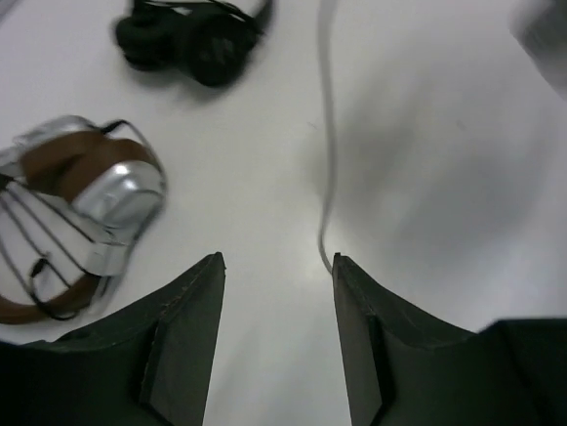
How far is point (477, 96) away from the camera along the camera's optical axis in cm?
36.7

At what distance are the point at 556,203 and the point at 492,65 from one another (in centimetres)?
14.9

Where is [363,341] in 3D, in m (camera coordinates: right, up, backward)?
(0.019, -0.031, -0.090)

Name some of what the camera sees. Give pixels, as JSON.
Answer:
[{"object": "cable", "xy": [331, 158]}]

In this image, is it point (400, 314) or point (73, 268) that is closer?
point (400, 314)

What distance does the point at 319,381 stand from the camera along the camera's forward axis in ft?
1.01

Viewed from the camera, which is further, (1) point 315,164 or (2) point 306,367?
(1) point 315,164

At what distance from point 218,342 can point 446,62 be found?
1.132 ft

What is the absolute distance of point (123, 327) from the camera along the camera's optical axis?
0.08 meters

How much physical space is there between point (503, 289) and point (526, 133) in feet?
0.50

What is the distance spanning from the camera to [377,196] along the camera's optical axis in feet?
1.14

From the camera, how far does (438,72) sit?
14.81 inches

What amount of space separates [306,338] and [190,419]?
0.724 ft

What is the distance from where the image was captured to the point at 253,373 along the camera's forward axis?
0.31 metres

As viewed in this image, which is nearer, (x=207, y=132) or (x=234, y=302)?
(x=234, y=302)

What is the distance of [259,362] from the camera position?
1.034ft

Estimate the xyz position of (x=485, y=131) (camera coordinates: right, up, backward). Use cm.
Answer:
(19.2, 7.7, -35.6)

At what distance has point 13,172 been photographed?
33.6cm
